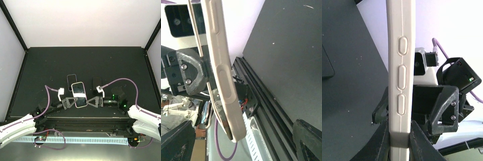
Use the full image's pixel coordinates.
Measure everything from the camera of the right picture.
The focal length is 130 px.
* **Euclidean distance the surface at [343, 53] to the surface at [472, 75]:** 361 mm
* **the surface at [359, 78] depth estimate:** 431 mm
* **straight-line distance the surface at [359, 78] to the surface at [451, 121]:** 329 mm
